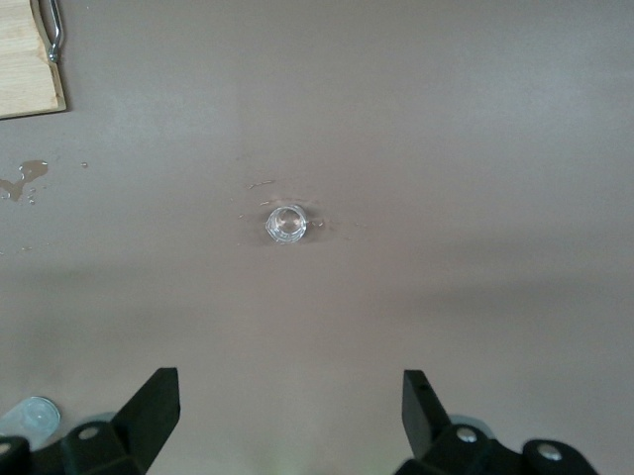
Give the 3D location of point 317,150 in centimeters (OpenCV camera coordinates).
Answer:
(-0.3, -12.2, 53.1)

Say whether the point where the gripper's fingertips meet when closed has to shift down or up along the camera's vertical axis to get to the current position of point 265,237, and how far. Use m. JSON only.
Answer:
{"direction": "up", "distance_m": 0.061}

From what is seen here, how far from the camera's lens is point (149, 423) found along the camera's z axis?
0.122 metres

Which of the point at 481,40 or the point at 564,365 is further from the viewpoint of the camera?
the point at 564,365

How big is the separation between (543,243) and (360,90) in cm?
34.1

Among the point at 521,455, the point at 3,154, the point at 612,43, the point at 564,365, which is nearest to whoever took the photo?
the point at 521,455

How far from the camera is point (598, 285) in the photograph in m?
0.560

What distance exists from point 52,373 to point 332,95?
0.616 metres

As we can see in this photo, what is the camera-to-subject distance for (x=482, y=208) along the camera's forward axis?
0.542m

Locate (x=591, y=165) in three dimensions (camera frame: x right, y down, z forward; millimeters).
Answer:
(378, -102, 526)

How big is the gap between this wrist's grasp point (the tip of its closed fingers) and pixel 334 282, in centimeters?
40.7

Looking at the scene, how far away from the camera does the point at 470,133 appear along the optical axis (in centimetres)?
52.1

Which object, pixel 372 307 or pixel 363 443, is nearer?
pixel 372 307

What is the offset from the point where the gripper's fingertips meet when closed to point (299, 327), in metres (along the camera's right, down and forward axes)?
(-0.019, 0.075, 0.421)

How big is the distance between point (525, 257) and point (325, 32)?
1.383ft

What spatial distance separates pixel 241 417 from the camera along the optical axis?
620mm

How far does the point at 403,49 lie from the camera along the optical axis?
50.2cm

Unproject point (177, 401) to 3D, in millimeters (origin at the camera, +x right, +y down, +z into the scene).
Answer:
(-59, 68, 159)

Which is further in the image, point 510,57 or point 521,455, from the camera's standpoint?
point 510,57

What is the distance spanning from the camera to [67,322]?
1.946ft

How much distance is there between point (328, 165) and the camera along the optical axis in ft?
1.755

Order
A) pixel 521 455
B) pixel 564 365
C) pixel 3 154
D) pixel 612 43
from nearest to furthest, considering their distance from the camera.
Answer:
pixel 521 455, pixel 612 43, pixel 3 154, pixel 564 365

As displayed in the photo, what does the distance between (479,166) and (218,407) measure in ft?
1.785

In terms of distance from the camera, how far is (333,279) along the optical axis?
56.8 centimetres

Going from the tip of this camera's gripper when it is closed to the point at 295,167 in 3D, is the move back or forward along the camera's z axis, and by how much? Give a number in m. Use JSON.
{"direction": "forward", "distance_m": 0.373}

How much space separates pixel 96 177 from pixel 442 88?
49.8cm

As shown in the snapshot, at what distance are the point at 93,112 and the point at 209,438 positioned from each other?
0.534m
